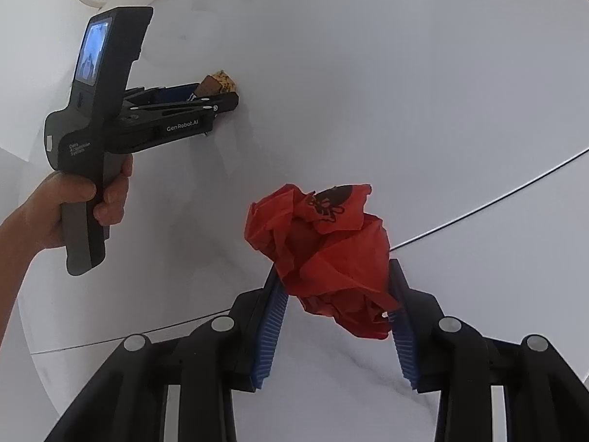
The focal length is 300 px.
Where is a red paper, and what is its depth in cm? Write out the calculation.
Location: (327, 249)
Edge pixels: (277, 270), (388, 253)
Size in the image = sqrt((388 - 277)^2 + (270 - 253)^2) = 112 px
Real size ≈ 4.3 cm
Depth = focal length * real size / size in the image = 300 * 4.3 / 112 = 11.5 cm
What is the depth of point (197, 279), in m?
0.23
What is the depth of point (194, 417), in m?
0.04
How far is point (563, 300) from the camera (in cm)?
15.1
